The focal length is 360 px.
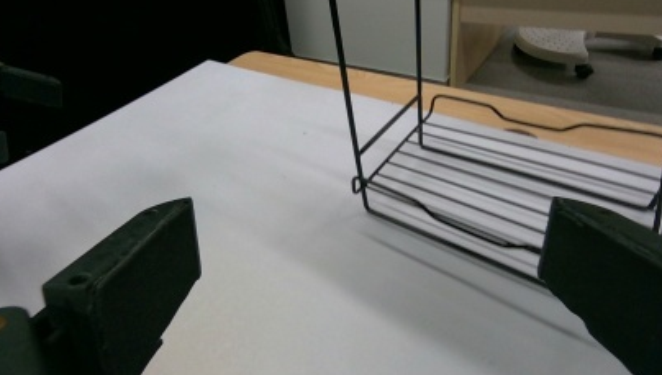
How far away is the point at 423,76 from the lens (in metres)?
1.600

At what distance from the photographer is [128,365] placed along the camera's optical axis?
6.8 cm

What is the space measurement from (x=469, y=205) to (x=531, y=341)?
0.397ft

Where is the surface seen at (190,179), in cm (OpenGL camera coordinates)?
(-16.0, 1.0, -41.0)

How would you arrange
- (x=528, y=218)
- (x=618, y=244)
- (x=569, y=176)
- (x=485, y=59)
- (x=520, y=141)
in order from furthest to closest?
1. (x=485, y=59)
2. (x=520, y=141)
3. (x=569, y=176)
4. (x=528, y=218)
5. (x=618, y=244)

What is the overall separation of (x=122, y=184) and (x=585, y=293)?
463 mm

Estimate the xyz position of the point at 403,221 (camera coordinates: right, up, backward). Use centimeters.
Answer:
(6.4, -3.0, -31.1)

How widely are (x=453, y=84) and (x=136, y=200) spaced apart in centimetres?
144.4

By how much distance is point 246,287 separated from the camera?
0.289 m

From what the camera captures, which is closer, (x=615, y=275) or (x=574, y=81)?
(x=615, y=275)

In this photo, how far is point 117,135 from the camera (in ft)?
1.708

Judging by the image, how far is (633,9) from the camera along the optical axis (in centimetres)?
103.7

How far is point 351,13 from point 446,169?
58.41 inches

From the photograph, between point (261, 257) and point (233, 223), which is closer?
point (261, 257)

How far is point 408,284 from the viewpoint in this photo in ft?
0.874

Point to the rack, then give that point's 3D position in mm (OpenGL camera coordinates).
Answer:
[513,194], at (162, -6, -312)

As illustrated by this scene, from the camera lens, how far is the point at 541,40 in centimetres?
160.2

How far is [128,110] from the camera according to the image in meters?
0.573
